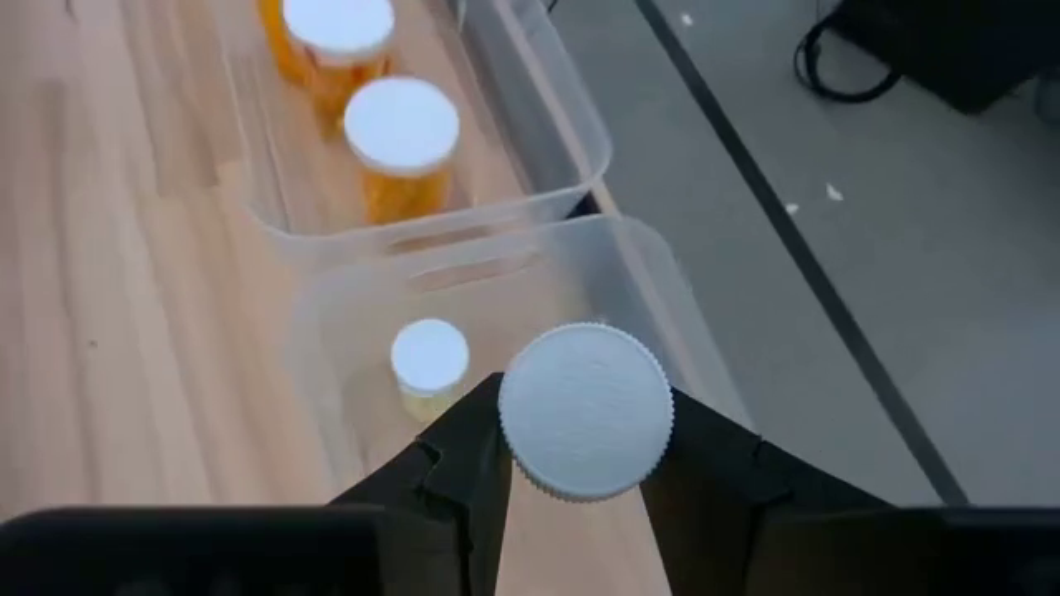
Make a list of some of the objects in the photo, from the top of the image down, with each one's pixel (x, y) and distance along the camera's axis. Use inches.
orange pill bottle: [342, 47], 9.4 in
black cable: [809, 50], 65.6 in
orange pill bottle: [287, 68], 11.6 in
orange pill bottle: [403, 131], 9.0 in
clear plastic bin: [534, 139], 12.0 in
clear plastic bin: [502, 292], 11.2 in

